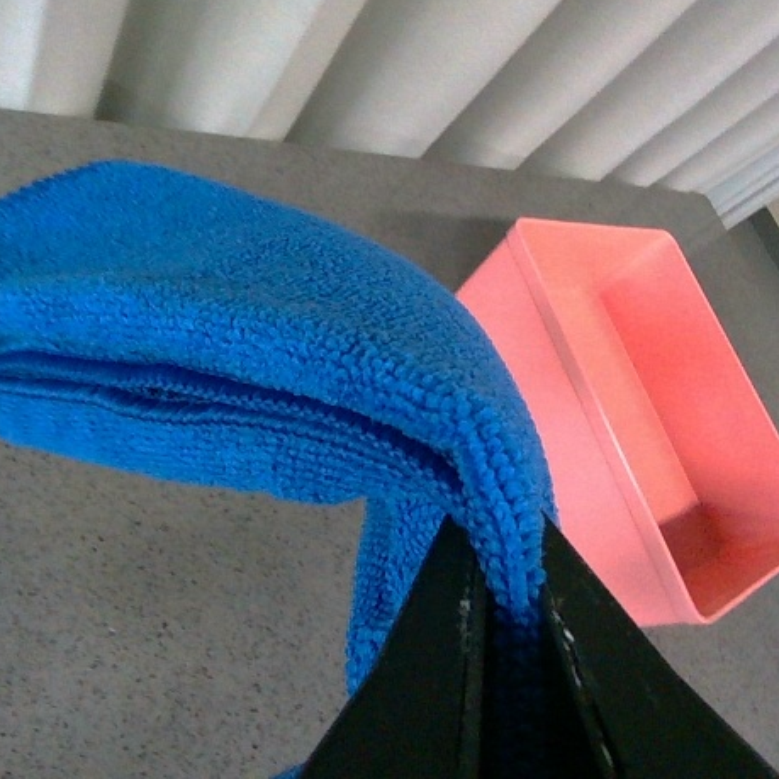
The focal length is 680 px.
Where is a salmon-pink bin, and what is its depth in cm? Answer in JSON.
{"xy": [684, 499], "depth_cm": 68.4}
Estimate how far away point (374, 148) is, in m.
0.655
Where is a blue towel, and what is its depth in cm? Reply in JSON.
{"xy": [148, 319], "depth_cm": 11.2}
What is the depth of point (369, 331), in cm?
10.1
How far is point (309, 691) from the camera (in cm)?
38.5
